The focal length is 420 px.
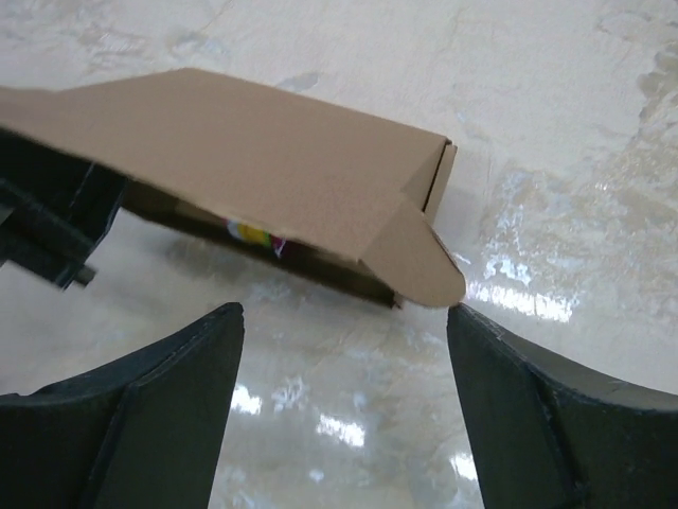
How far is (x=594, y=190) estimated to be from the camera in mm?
271

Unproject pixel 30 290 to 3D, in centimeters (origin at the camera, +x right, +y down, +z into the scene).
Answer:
(-23.0, 2.1, 29.8)

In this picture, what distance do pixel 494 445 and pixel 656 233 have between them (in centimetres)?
23.6

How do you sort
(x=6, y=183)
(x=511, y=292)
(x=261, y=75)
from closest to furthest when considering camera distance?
(x=6, y=183)
(x=511, y=292)
(x=261, y=75)

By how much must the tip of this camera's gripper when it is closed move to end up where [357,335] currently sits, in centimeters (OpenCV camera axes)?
(0.8, 3.0, 12.2)

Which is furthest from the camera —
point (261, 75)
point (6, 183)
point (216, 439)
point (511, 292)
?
point (261, 75)

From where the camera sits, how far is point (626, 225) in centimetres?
26.6

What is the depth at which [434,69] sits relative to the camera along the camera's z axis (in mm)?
296

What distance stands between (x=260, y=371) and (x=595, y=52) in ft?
1.038

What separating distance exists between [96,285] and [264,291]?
0.403ft

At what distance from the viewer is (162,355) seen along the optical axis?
94 mm

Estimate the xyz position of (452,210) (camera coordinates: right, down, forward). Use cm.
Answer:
(7.0, -3.4, 27.8)

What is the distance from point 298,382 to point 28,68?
0.327 meters

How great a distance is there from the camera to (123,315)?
0.288m

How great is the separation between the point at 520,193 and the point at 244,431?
0.239 meters

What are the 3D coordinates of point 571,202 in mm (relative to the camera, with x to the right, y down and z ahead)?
(147, -39, 271)

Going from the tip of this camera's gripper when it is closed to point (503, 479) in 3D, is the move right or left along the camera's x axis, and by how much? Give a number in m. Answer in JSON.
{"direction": "right", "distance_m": 0.038}

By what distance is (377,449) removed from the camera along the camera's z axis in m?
0.259

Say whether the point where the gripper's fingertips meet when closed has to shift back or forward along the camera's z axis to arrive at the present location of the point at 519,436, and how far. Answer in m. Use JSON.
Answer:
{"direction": "back", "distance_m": 0.063}

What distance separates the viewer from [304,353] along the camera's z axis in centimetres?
27.3

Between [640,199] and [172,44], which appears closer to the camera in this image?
[640,199]

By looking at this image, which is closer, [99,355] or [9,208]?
[9,208]

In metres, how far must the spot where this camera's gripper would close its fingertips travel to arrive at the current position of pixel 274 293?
0.140

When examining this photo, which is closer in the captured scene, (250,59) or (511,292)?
(511,292)

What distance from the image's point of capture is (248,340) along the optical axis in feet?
0.910

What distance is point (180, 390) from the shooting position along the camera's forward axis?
9.4 centimetres

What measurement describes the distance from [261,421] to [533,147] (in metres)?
0.255
